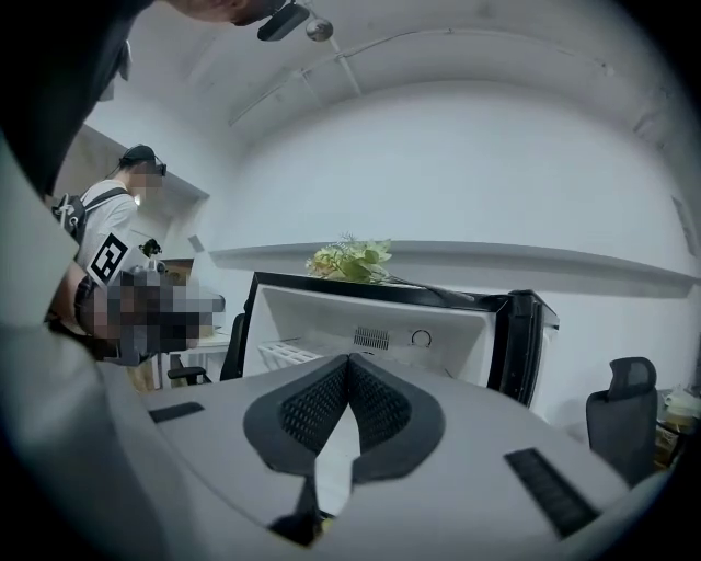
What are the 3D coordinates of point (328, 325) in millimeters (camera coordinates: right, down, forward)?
(-67, 139, 460)

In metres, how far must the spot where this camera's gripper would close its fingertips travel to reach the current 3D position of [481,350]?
0.196

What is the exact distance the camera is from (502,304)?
16.4 centimetres

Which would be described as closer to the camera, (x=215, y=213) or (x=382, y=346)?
(x=382, y=346)

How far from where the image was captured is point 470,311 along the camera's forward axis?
0.605 ft

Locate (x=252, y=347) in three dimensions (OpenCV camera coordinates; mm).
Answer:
(-188, 134, 274)

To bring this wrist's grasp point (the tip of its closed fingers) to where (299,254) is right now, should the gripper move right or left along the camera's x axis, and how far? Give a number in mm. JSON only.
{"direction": "left", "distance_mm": 341}

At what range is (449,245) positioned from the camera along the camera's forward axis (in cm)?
69.1

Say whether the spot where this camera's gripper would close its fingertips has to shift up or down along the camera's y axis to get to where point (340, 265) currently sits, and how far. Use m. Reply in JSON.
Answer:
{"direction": "up", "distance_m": 0.076}

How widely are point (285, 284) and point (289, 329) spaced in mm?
152

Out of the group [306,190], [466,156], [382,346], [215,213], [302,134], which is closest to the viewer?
[382,346]

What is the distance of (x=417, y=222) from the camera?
0.732m

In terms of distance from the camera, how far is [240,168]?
160.7cm

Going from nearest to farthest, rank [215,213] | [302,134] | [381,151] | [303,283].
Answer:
[303,283] < [381,151] < [302,134] < [215,213]

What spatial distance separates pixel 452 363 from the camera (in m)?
0.265

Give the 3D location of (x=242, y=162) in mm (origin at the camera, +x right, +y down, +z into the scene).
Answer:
(-1383, -1458, 1634)

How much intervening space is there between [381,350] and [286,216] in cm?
105.9

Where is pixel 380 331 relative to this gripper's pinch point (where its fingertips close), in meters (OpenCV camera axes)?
(0.082, 0.087, 0.307)

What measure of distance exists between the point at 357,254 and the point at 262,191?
1.429 metres

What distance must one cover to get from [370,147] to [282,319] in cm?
116.5

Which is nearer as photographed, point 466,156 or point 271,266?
point 466,156

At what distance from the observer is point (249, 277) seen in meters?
1.245

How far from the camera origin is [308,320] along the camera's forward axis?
0.447 m

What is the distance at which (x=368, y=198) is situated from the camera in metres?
0.861

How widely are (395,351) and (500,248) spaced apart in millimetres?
669

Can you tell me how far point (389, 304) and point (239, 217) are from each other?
5.460 feet

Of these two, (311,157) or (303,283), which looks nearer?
(303,283)
